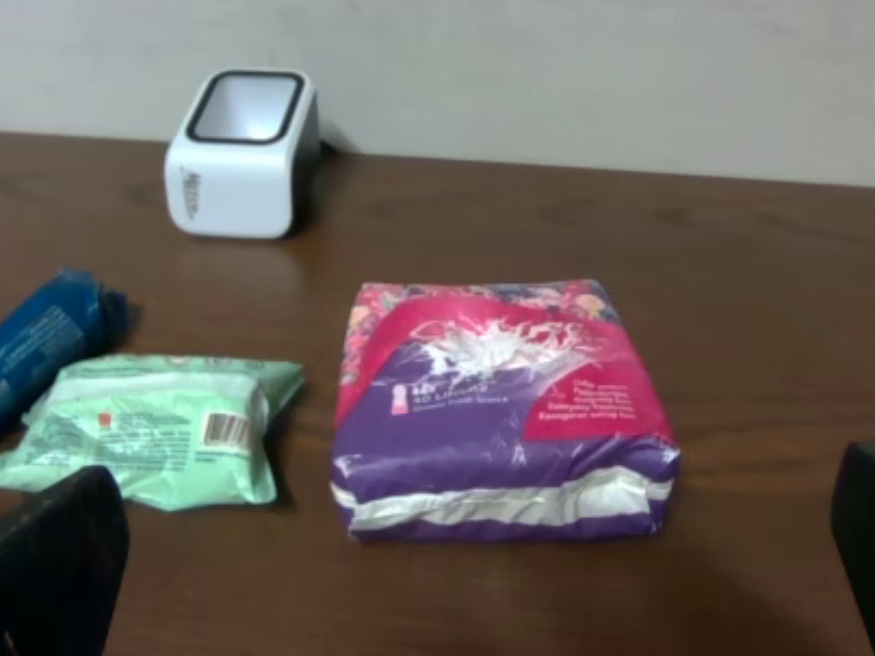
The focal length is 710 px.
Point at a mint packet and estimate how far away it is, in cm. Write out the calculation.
Location: (154, 416)
Edge pixels: (132, 499), (138, 357)
Size in pixels = √((138 - 132)² + (499 - 357)²) = 142 px
Actual size ≈ 6.5 cm
Depth = focal length · actual size / size in pixels = 710 · 6.5 / 142 = 32.5 cm
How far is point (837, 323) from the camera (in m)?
0.42
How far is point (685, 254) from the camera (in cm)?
49.5
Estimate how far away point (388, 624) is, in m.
0.26
